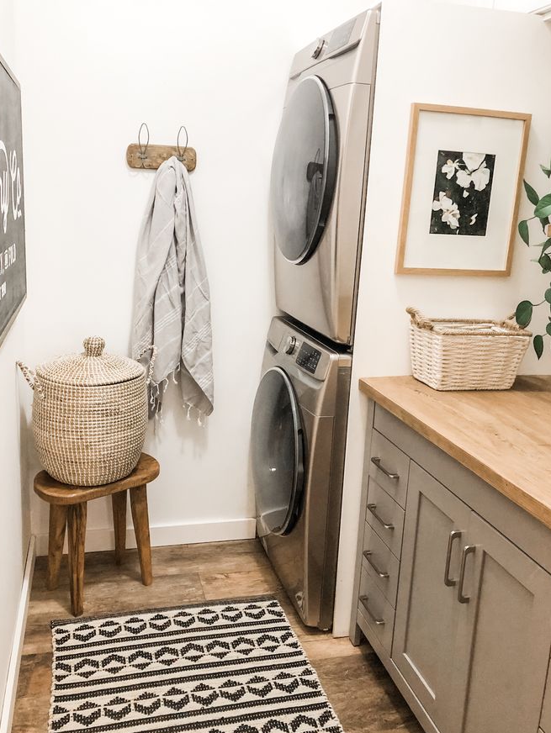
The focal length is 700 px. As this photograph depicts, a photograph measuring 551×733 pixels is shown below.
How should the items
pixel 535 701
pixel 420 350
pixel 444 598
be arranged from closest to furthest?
pixel 535 701, pixel 444 598, pixel 420 350

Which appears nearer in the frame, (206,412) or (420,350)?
(420,350)

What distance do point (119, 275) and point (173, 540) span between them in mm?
1055

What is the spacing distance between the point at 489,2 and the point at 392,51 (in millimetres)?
556

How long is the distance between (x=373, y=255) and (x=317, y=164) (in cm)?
31

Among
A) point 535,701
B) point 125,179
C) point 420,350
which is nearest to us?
point 535,701

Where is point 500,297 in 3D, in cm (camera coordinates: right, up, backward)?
(68, 21, -211)

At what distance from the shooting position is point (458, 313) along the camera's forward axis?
2.10m

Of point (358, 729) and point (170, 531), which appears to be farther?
point (170, 531)

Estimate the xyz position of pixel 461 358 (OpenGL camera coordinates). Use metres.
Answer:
(0.51, 0.02, -1.92)

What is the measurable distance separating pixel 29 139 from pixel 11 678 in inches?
64.1

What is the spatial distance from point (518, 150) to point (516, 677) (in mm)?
1394

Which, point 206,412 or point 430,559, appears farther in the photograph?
point 206,412

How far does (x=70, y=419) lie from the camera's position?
212cm

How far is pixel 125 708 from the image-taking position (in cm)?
186

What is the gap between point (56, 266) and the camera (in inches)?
94.1

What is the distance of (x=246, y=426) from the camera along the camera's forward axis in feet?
8.98

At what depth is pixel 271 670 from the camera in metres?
2.03

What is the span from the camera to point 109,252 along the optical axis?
244cm

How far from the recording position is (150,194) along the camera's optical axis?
94.9 inches

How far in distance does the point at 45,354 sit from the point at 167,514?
782 mm

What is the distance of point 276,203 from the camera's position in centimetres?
242

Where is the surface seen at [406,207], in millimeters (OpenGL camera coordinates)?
(370, 450, -1970)
